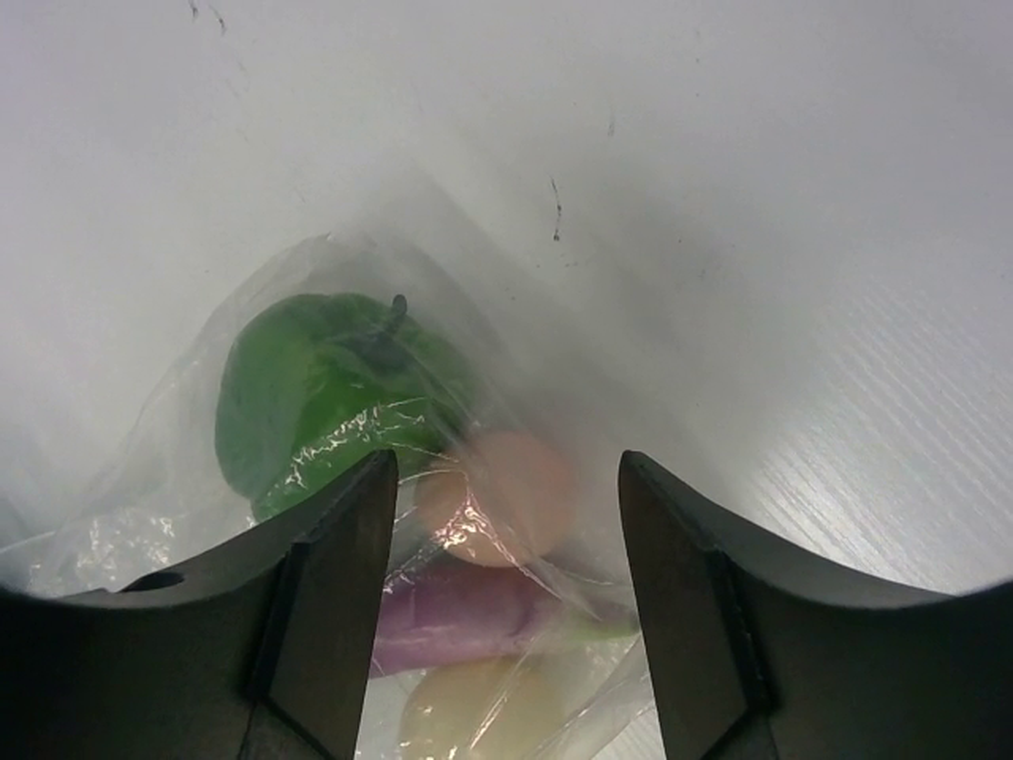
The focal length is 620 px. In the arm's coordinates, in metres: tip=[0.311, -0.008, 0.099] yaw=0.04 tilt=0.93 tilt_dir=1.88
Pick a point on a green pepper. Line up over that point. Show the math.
Green pepper: pixel (336, 379)
Where the gripper would land: (587, 442)
Error right in the image ≈ -0.059 m
Error up in the image ≈ 0.022 m
Image right, in the arm's axes = (cos(yaw), sin(yaw)) = (cos(0.04), sin(0.04)) = (0.999, 0.040)
Image up, in the arm's axes = (-sin(yaw), cos(yaw)) = (-0.040, 0.999)
Move = error right × image right + error up × image up = -0.059 × (0.999, 0.040) + 0.022 × (-0.040, 0.999) = (-0.060, 0.020) m
Target = tip + move = (0.311, -0.008) + (-0.060, 0.020) = (0.251, 0.012) m
Length of the move = √((-0.060)² + 0.020²) = 0.063 m
Already lined up (within 0.02 m)? 0.063 ≥ 0.02, so no
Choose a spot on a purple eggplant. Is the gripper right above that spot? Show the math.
Purple eggplant: pixel (448, 613)
Where the gripper would land: (587, 442)
Error right in the image ≈ -0.040 m
Error up in the image ≈ -0.057 m
Image right, in the arm's axes = (cos(yaw), sin(yaw)) = (cos(0.04), sin(0.04)) = (0.999, 0.040)
Image up, in the arm's axes = (-sin(yaw), cos(yaw)) = (-0.040, 0.999)
Move = error right × image right + error up × image up = -0.040 × (0.999, 0.040) + (-0.057) × (-0.040, 0.999) = (-0.038, -0.059) m
Target = tip + move = (0.311, -0.008) + (-0.038, -0.059) = (0.273, -0.067) m
Length of the move = √((-0.038)² + (-0.059)²) = 0.070 m
Lined up (within 0.02 m)? 0.070 ≥ 0.02, so no
